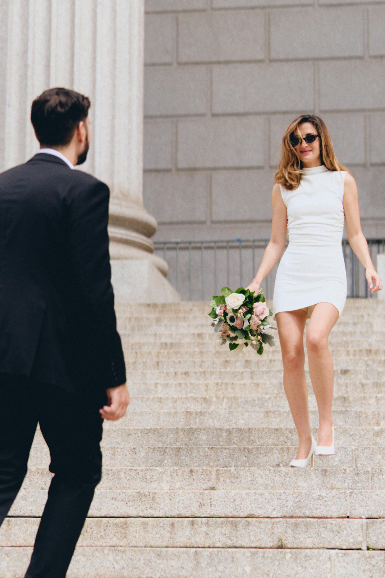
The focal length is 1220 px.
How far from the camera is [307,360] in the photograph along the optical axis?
311 inches

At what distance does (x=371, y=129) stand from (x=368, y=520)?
14.5 metres

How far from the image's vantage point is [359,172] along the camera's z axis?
18.7 m

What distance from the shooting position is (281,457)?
623cm

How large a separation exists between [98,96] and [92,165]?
0.71 meters

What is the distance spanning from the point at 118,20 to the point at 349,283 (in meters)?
5.99

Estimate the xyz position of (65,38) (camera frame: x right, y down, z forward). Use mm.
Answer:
(-1266, -2507, 12146)

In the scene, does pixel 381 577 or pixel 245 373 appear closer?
pixel 381 577

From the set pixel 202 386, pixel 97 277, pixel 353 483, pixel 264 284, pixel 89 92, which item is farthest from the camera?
pixel 264 284

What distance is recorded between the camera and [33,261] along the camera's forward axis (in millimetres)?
4020

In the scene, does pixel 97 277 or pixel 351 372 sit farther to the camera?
pixel 351 372

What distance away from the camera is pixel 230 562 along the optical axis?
477cm

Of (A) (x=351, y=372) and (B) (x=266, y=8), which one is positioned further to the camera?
(B) (x=266, y=8)

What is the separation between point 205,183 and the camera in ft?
62.7

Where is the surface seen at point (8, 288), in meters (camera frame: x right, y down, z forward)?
(-0.60, 0.00, 3.99)

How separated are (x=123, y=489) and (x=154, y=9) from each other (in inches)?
584

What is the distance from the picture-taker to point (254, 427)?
21.9 ft

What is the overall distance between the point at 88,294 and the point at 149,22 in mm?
16063

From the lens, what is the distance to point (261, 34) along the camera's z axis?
19.3 metres

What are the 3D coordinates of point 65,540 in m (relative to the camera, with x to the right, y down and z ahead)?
(-0.42, 0.83, 4.04)

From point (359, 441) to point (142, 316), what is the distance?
3731 millimetres

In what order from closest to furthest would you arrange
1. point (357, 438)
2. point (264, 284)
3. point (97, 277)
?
point (97, 277), point (357, 438), point (264, 284)

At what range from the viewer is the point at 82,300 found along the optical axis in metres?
3.99
